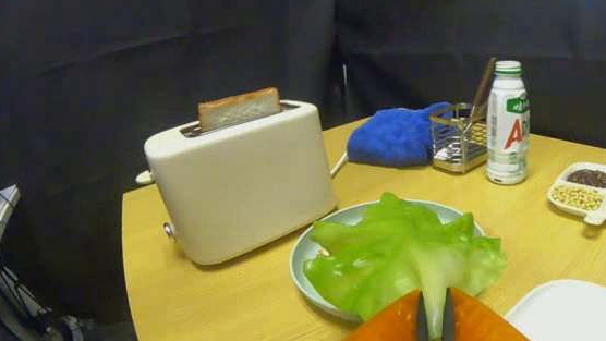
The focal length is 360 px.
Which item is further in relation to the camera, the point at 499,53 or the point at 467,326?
the point at 499,53

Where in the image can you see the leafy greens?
(397,251)

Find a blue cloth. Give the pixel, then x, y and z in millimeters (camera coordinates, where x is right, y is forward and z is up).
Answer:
[394, 137], at (162, 625, 68)

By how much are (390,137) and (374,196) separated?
0.152 metres

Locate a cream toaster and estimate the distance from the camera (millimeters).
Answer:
(243,192), 418 millimeters

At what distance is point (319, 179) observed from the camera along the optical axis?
0.469m

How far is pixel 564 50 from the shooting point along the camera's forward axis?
518 mm

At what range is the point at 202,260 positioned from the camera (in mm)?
420

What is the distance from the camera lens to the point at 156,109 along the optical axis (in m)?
1.102

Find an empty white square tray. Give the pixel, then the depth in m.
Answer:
(593, 331), 0.183 m

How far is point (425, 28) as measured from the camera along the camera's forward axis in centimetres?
83.8

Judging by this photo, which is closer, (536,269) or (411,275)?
(411,275)

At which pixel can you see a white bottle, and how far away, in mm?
(507, 123), 428 mm

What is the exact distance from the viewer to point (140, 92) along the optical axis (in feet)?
3.477

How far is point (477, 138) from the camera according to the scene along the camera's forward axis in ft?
1.781

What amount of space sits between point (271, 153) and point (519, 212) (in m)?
0.324

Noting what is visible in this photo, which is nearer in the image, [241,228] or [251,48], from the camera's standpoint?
[241,228]

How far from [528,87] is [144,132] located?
44.32 inches

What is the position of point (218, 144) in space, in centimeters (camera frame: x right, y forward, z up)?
(-9.5, 38.6, 3.1)

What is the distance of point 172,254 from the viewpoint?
474 mm

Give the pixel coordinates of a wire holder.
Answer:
(459, 141)

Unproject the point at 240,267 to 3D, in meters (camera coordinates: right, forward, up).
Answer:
(-0.084, 0.422, -0.132)

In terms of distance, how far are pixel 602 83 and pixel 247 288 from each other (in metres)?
0.698
